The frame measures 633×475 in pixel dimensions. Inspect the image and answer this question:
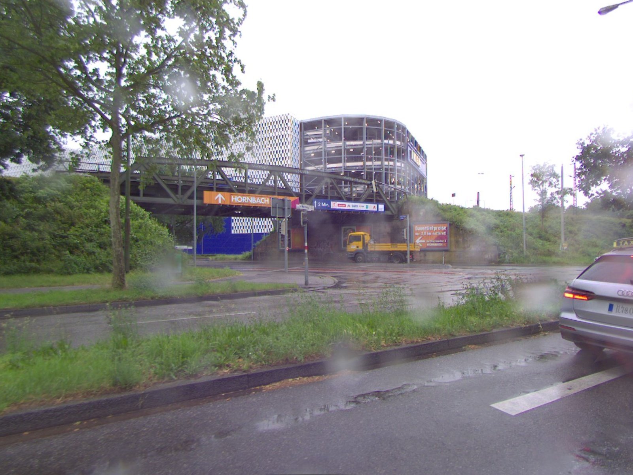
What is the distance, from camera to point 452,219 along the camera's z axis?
133ft

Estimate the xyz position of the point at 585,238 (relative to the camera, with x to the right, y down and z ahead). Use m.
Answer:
(33.94, 0.07, 49.46)

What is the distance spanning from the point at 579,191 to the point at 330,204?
136ft

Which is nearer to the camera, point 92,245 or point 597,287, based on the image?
point 597,287

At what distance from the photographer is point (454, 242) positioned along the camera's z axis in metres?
40.4

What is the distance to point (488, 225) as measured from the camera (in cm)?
4004

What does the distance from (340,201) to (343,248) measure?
297 inches

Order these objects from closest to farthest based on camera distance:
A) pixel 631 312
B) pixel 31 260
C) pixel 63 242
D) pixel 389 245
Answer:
pixel 631 312
pixel 31 260
pixel 63 242
pixel 389 245

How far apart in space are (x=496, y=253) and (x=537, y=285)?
33659 millimetres

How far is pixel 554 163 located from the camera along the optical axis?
47.6m

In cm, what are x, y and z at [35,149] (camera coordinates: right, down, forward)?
(-1271, -380, 1749)

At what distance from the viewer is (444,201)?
43190mm

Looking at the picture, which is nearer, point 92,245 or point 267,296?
point 267,296

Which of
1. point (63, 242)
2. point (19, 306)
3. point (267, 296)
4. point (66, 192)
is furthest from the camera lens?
point (66, 192)

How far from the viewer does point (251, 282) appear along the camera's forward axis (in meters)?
13.7

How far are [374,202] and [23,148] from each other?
31180mm

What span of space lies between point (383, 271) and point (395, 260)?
11.0 metres

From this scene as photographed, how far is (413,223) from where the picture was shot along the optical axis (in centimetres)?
4192

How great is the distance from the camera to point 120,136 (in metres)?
12.5

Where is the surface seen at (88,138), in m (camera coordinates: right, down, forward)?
(-8.41, -3.49, 14.26)

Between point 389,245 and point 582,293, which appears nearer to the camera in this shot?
point 582,293

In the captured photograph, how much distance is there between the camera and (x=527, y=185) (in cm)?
4927

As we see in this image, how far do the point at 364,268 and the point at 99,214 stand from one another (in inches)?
913
